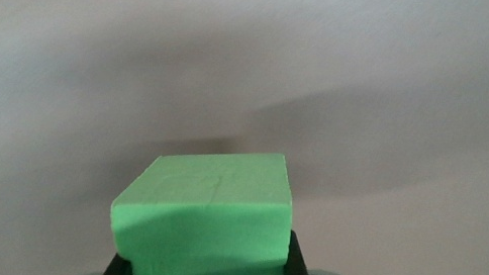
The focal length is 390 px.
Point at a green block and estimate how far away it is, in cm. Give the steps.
Location: (202, 221)
Edges: (117, 249), (287, 249)
Size in pixels = 287 - 117 = 170 px
Real size ~ 5.4 cm
Distance = focal length * real size / size in pixels = 390 * 5.4 / 170 = 12.4 cm
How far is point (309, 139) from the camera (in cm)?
24.0
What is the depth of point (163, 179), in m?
0.144
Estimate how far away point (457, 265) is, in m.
0.258
